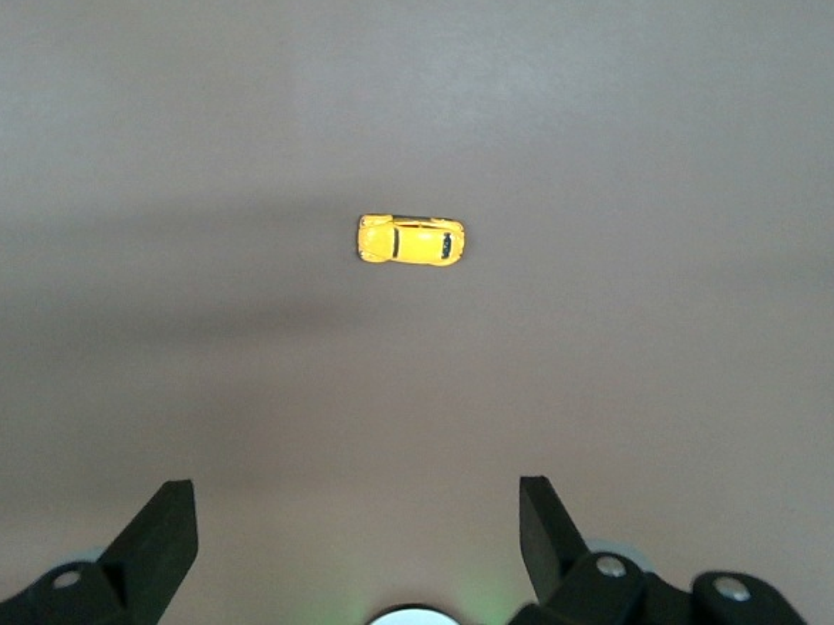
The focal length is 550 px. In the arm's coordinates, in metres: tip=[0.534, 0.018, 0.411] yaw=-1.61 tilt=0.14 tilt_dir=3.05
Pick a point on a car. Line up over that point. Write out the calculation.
Car: pixel (410, 241)
Where the gripper would land: (383, 243)
Gap right in the picture ≈ 0.027 m
Gap up in the picture ≈ 0.003 m
Picture right, in the arm's axes = (cos(yaw), sin(yaw)) = (cos(-1.61), sin(-1.61)) = (-0.039, -0.999)
Picture up, in the arm's axes = (-sin(yaw), cos(yaw)) = (0.999, -0.039)
Move = gap right × picture right + gap up × picture up = 0.027 × (-0.039, -0.999) + 0.003 × (0.999, -0.039) = (0.002, -0.027) m
Target = tip + move = (0.534, 0.018) + (0.002, -0.027) = (0.536, -0.009) m
Distance to move = √(0.002² + (-0.027)²) = 0.027 m
Already lined up (within 0.02 m)? 0.027 ≥ 0.02, so no
